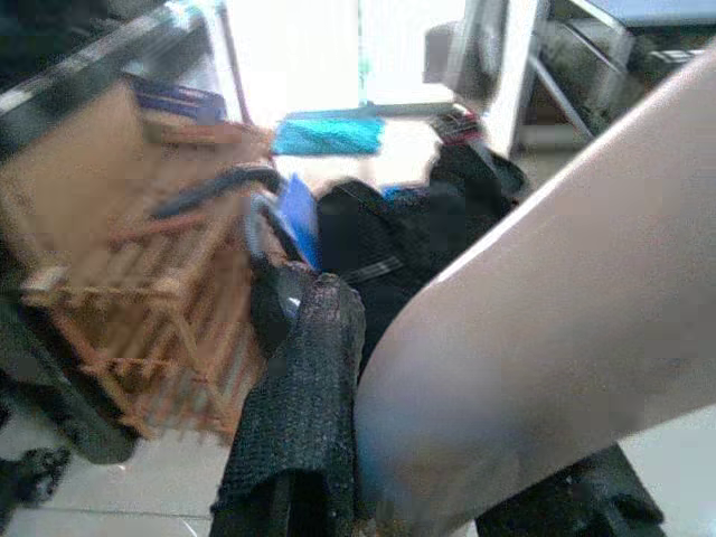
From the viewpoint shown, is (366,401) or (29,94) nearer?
(366,401)

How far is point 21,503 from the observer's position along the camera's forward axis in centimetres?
88.5

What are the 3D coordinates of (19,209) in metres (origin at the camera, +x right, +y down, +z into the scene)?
(-0.528, -0.088, 0.704)

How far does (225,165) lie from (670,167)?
38.22 inches

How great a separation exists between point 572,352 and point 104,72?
1.048m

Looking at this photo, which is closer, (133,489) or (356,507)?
(356,507)

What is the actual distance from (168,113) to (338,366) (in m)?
1.265

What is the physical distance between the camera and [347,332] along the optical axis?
7.7 centimetres

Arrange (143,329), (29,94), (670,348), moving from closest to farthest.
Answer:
(670,348)
(29,94)
(143,329)

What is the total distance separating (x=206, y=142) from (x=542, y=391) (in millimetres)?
1047

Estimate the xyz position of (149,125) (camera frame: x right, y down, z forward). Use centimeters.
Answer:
(-51.0, -34.4, 110.3)

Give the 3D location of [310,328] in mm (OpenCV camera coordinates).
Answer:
(-8, 10, 75)

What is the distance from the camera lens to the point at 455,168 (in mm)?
1161

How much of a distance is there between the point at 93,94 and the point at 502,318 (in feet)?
3.305

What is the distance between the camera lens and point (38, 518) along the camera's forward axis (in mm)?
876

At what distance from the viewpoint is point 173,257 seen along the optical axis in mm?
721

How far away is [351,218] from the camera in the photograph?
922 mm

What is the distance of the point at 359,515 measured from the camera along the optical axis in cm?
6.7

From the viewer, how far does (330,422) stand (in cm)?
6.0

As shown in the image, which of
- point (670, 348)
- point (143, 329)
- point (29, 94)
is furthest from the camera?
point (143, 329)

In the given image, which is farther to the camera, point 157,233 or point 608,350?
point 157,233

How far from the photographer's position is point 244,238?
862 millimetres

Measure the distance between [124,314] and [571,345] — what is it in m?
0.969
